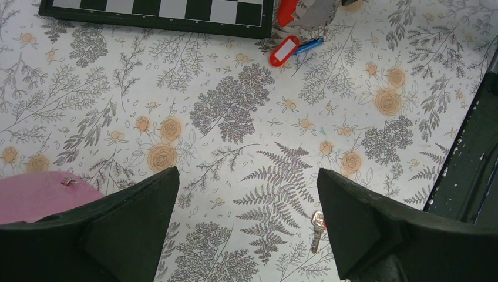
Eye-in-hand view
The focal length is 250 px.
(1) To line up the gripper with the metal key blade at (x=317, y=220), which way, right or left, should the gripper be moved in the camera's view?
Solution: Right.
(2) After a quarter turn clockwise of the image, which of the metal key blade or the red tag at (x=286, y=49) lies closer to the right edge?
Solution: The red tag.
